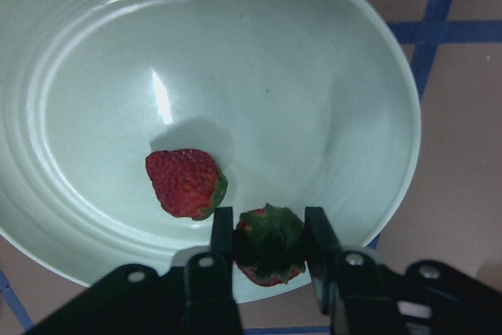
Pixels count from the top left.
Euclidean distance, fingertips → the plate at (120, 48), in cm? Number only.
9.4
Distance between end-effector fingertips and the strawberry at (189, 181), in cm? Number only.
4.1
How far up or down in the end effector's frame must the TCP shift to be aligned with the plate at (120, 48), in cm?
7.2 up
